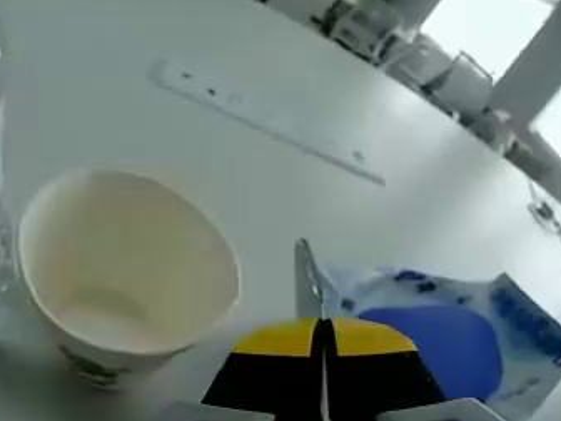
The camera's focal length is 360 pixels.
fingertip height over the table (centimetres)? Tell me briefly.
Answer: The drop is 7.8 centimeters.
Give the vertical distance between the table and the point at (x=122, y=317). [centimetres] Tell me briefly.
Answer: It's 0.0 centimeters up.
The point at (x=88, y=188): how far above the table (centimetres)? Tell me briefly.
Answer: Its height is 7.5 centimeters.
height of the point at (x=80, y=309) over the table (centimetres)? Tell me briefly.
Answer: Its height is 0.0 centimeters.
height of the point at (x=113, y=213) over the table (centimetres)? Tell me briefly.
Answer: Its height is 6.7 centimeters.
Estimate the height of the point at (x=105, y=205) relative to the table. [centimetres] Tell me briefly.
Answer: It's 7.0 centimeters up.
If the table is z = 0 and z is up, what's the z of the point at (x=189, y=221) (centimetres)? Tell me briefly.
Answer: Its height is 7.8 centimeters.
